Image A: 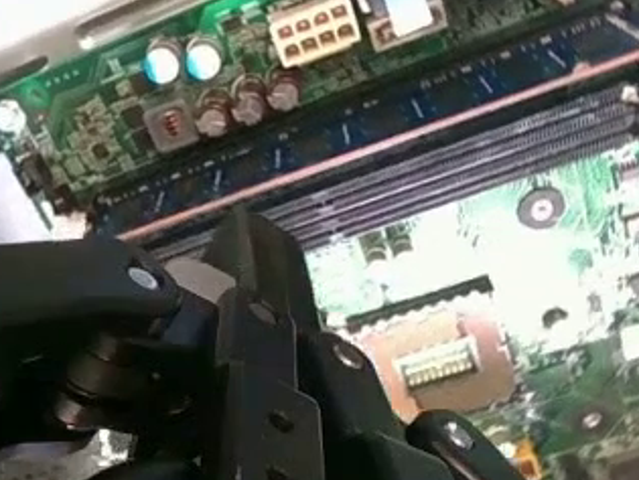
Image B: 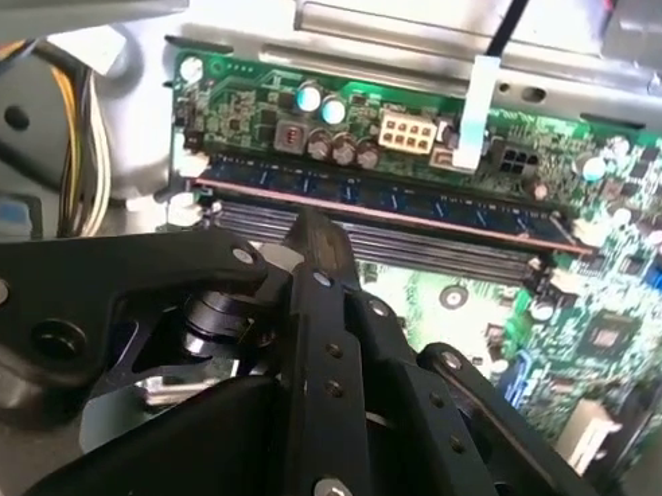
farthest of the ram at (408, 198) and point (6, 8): The ram at (408, 198)
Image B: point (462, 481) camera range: 0.075 m
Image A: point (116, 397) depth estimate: 0.105 m
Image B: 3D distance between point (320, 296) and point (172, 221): 0.106 m
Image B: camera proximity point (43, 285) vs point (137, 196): Point (43, 285)
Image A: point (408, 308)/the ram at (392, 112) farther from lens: Point (408, 308)
